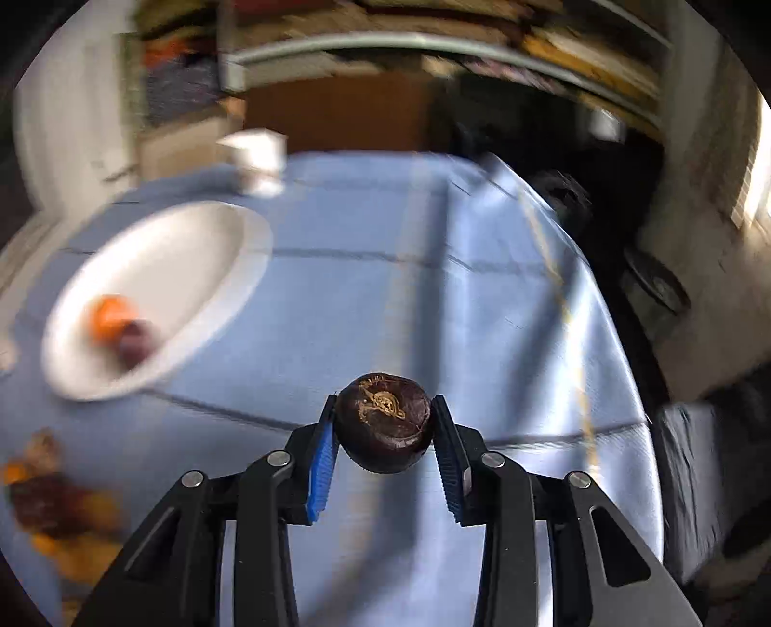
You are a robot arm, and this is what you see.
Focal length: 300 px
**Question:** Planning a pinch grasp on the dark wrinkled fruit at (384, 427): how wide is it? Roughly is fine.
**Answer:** 35 millimetres.

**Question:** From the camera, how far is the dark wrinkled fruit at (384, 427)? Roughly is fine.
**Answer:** 100 millimetres.

